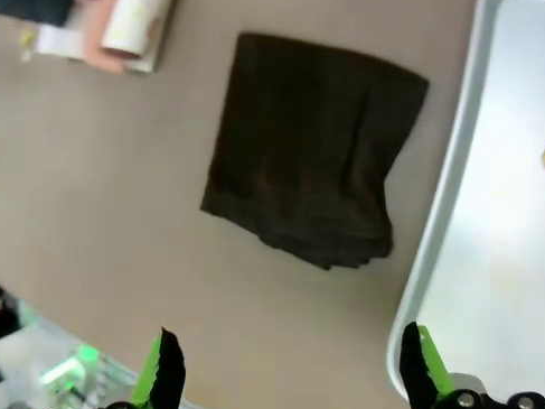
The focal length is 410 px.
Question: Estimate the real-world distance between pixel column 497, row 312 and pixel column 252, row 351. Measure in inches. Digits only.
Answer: 8.6

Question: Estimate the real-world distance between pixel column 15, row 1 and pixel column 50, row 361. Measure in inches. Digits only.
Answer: 22.8

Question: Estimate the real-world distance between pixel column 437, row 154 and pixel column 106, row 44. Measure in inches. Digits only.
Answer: 11.7

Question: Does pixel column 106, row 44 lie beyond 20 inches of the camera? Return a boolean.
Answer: false

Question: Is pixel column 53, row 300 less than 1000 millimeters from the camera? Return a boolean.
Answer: true

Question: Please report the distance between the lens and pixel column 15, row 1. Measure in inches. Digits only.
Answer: 11.5

